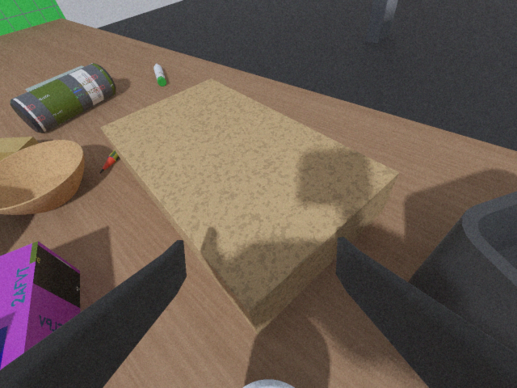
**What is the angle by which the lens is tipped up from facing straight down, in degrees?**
Approx. 42 degrees

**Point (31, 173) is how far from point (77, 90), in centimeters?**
Approx. 15.7 centimetres

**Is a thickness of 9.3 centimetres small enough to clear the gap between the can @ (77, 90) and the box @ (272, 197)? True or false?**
True

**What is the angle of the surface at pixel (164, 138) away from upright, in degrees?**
Approx. 90 degrees

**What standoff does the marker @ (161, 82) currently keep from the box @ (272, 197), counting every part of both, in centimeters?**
Approx. 14.8 centimetres

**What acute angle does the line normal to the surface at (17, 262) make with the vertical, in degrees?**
Approx. 0 degrees

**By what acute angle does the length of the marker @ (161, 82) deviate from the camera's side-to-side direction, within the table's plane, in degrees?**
Approx. 69 degrees

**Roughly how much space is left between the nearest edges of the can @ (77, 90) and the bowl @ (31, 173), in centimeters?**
Approx. 8.4 centimetres

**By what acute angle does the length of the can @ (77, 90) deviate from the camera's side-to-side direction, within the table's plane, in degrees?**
Approx. 56 degrees

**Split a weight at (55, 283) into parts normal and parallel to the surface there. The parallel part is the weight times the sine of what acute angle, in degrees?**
Approx. 90 degrees

